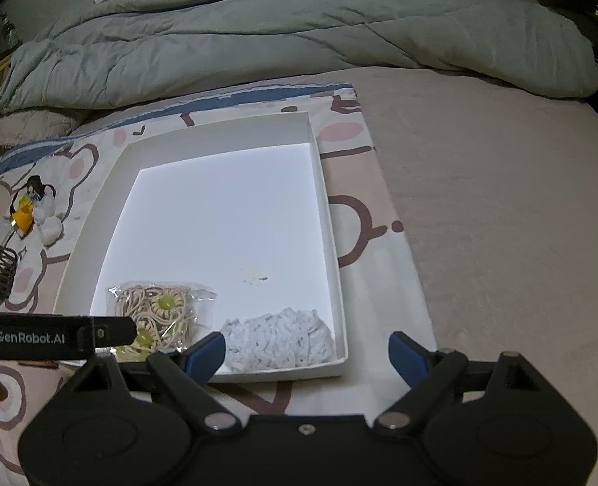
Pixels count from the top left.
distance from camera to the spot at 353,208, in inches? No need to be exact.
Depth: 12 in.
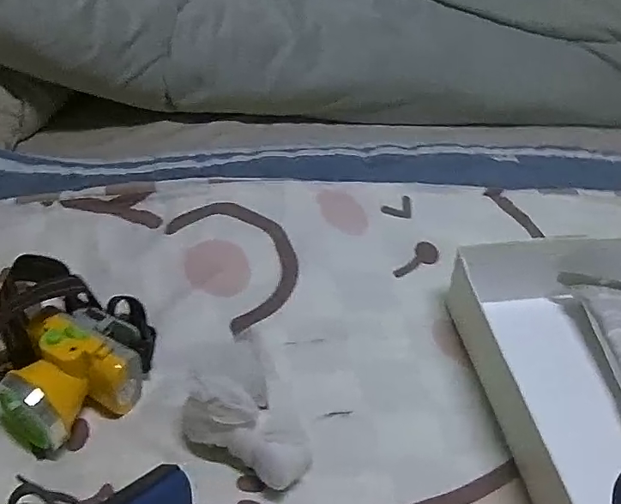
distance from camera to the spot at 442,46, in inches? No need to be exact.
Depth: 25 in.
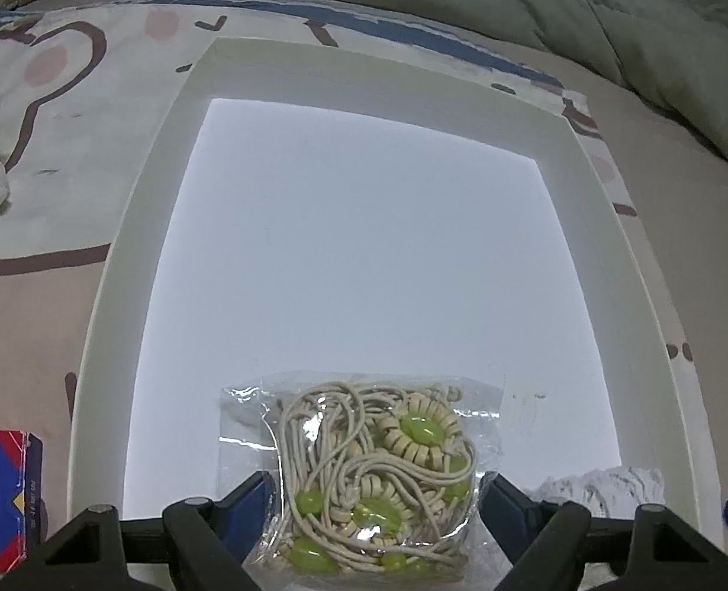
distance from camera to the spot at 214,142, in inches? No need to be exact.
Depth: 10 in.
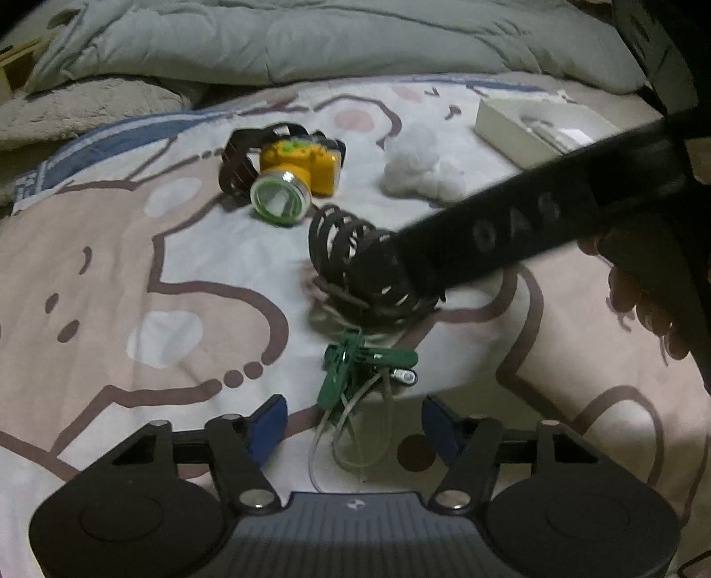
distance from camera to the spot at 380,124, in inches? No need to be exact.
Depth: 13 in.
